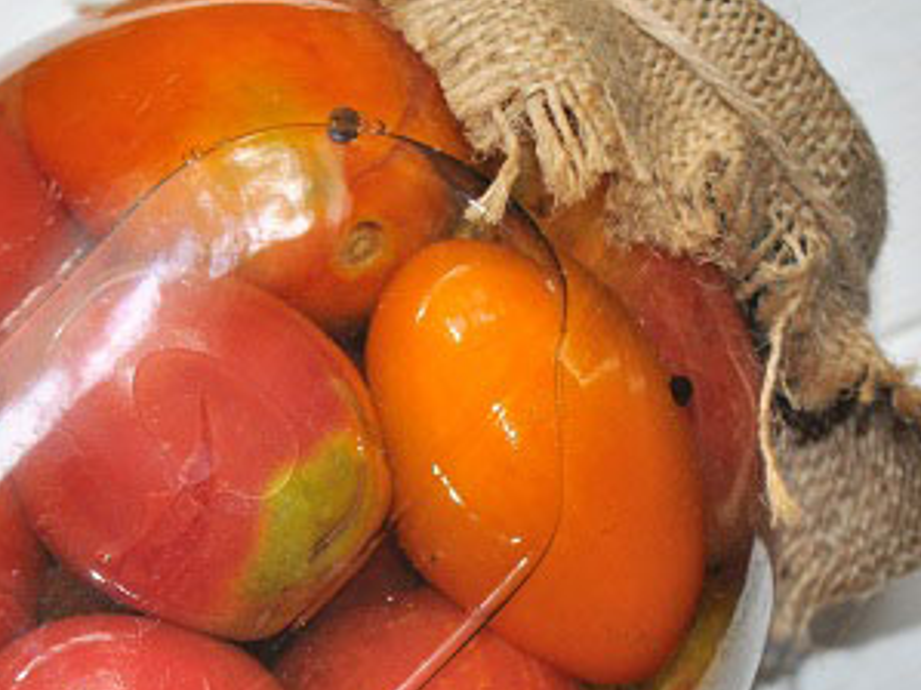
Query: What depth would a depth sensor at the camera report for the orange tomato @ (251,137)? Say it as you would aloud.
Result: forty-three centimetres
